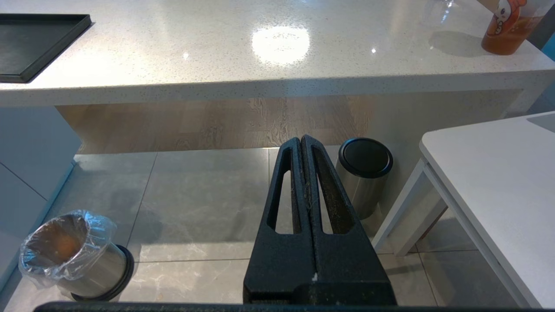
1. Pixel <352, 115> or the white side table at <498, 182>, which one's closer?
The white side table at <498, 182>.
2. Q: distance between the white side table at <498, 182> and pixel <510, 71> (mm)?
195 mm.
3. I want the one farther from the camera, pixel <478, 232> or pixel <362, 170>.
Pixel <362, 170>.
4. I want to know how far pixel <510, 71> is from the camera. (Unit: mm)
471 mm.
